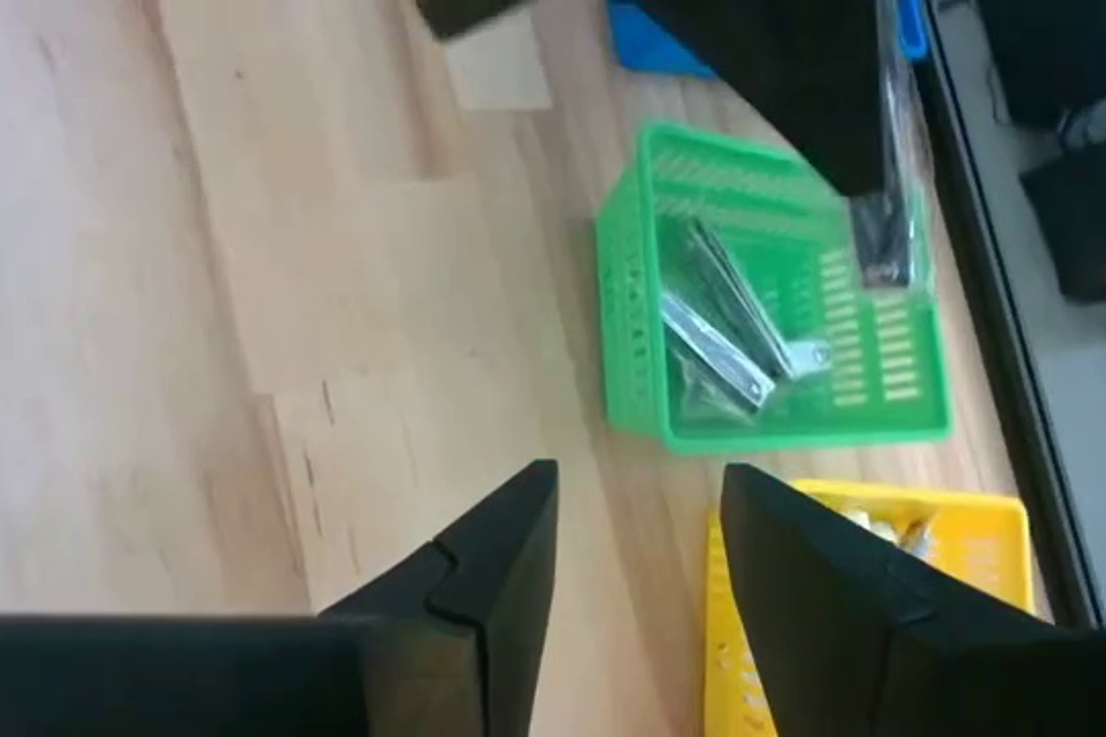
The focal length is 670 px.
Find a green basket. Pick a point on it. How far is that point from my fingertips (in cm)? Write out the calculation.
Where the fingertips would meet: pixel (654, 484), depth ≈ 10.9 cm
Green basket: pixel (773, 287), depth ≈ 31.6 cm
Ahead = object depth − fingertip depth = 31.6 − 10.9 = 20.7 cm
Right of the fingertips ≈ 7.6 cm
Down from the fingertips ≈ -5.8 cm
Distance = √(ahead² + right² + down²) = √(20.7² + 7.6² + (-5.8)²) = 22.8 cm
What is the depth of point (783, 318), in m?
0.32
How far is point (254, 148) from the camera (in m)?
0.22
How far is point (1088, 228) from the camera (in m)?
1.98
